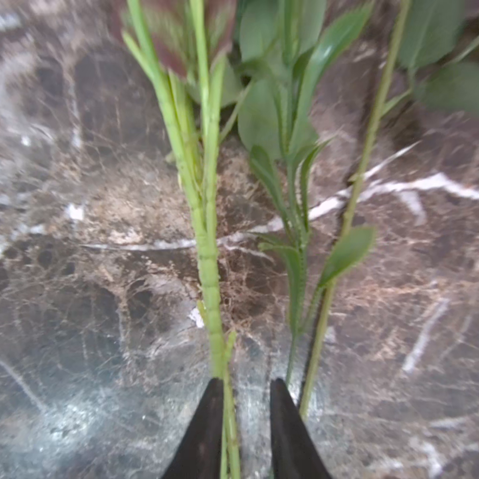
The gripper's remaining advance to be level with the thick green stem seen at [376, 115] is 8 centimeters.
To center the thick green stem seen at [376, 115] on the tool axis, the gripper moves 6 centimeters to the right and 8 centimeters up.
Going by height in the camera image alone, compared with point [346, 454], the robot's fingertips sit higher.
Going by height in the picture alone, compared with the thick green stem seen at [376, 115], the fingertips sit lower.
